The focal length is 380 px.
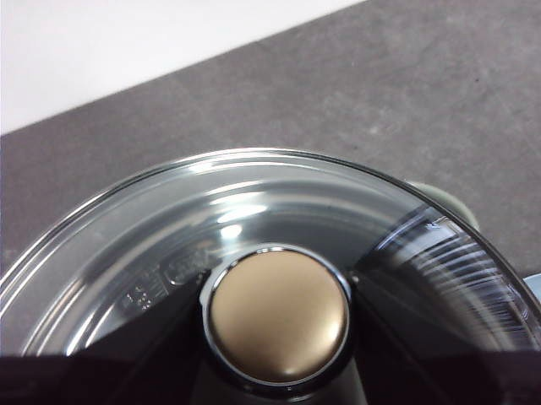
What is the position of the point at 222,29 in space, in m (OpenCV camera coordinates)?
(-0.083, -0.268, 0.596)

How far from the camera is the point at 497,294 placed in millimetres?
157

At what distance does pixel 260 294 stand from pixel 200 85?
0.50 m

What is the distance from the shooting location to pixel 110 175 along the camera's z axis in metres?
0.45

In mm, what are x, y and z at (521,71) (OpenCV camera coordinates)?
(341, -184, 537)

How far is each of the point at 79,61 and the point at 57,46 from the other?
31mm

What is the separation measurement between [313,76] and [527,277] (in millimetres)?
374

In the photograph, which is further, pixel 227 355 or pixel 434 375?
pixel 227 355

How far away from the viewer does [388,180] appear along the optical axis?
18.6cm

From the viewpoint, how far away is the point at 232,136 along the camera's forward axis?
1.574ft

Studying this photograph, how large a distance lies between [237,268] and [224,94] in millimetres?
464

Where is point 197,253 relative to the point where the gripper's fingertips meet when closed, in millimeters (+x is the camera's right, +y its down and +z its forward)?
(-36, -4, 44)

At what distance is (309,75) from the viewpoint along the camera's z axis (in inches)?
21.95

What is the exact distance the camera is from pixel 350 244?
17.4 centimetres

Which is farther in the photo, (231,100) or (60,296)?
(231,100)

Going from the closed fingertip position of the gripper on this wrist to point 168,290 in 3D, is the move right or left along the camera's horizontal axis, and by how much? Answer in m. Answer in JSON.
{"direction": "left", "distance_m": 0.048}

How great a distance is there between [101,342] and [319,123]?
0.43 meters

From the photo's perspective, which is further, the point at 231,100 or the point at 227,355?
the point at 231,100

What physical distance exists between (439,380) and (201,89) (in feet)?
1.76

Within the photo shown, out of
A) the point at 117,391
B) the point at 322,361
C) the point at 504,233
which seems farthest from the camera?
the point at 504,233

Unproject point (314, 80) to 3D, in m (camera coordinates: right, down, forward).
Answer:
(0.055, -0.175, 0.549)

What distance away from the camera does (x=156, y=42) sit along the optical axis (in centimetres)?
55.1

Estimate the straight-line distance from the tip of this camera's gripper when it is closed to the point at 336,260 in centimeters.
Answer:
4.7

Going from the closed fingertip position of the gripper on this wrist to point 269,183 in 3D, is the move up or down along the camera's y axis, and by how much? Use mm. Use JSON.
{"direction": "up", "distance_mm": 36}

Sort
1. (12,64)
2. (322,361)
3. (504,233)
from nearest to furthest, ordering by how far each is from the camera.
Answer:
(322,361), (504,233), (12,64)

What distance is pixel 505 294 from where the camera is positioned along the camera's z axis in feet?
0.51

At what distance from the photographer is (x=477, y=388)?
2.46 inches
